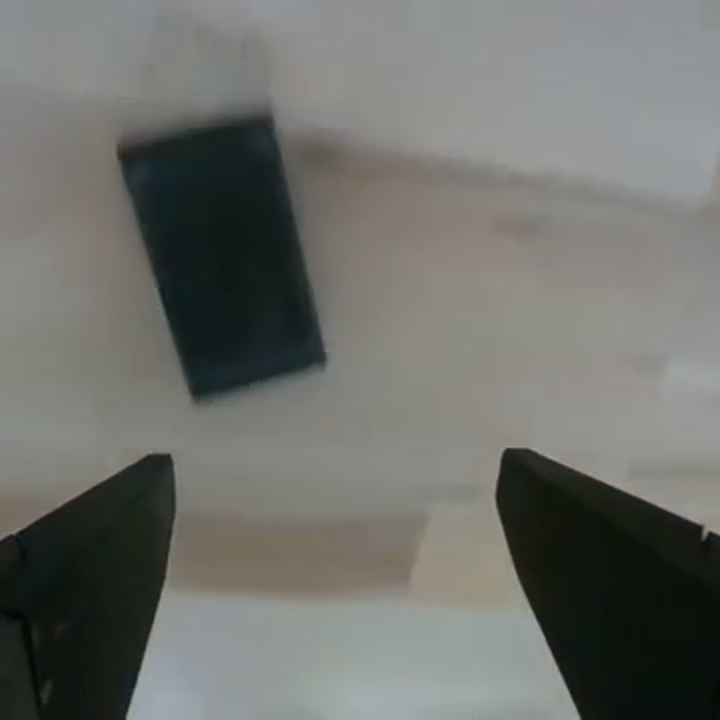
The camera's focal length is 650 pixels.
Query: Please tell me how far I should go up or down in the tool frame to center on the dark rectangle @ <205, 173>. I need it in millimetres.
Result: up by 47 millimetres
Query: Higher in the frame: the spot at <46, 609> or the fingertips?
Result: the fingertips
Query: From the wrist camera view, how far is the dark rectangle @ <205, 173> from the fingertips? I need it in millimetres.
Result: approx 73 millimetres
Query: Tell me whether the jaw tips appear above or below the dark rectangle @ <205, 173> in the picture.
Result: below
